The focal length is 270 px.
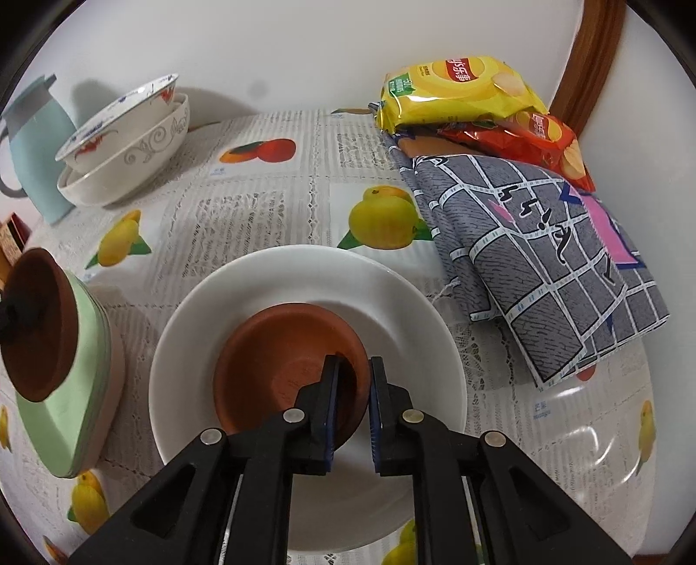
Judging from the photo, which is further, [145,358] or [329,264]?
[145,358]

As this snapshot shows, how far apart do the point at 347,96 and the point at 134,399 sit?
41.5 cm

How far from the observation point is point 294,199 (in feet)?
0.671

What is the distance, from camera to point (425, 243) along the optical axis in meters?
0.196

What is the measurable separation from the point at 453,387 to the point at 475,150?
291mm

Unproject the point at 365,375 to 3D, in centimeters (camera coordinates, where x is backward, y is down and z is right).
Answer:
(-10.3, 3.1, 0.5)

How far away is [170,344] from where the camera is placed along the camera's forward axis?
0.293ft

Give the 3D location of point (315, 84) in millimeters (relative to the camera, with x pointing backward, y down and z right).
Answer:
(-281, -292, -53)

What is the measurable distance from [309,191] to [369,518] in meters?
0.223

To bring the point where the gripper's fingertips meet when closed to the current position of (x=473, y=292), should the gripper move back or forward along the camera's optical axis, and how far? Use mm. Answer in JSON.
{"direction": "forward", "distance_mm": 20}

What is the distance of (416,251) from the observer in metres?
0.191

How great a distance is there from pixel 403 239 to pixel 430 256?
24 millimetres

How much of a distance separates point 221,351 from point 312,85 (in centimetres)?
36.0

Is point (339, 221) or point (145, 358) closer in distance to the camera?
point (145, 358)

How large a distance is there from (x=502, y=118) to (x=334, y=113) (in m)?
0.211

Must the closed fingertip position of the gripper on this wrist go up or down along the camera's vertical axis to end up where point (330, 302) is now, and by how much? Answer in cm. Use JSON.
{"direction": "up", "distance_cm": 3.4}

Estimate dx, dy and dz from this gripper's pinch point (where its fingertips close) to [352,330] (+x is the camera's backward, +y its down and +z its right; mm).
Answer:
(14, -22, -2)

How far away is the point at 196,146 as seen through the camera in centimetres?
25.7

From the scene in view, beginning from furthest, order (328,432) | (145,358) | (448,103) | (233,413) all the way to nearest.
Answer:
(448,103)
(145,358)
(233,413)
(328,432)

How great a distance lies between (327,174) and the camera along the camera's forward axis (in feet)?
0.735

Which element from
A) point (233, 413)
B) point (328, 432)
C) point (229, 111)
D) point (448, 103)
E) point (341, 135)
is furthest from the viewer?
point (229, 111)

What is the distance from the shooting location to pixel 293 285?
0.120 m

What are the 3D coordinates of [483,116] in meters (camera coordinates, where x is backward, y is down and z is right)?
(-0.203, -0.183, 0.132)

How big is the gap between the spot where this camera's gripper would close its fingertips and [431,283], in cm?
8.4

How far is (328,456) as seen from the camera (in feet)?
0.216

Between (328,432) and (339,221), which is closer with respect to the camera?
(328,432)

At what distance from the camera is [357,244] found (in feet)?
0.623
